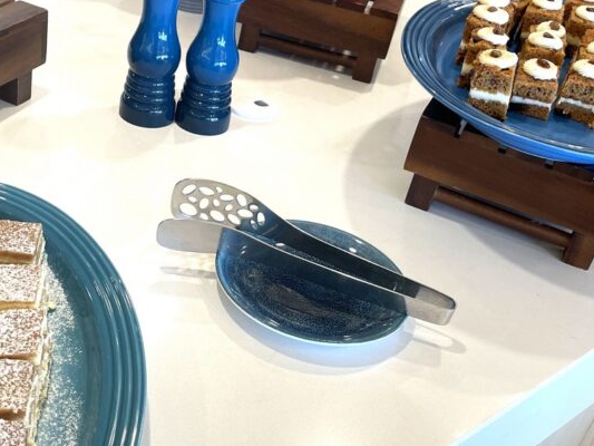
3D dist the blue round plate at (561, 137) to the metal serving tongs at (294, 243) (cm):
28.2
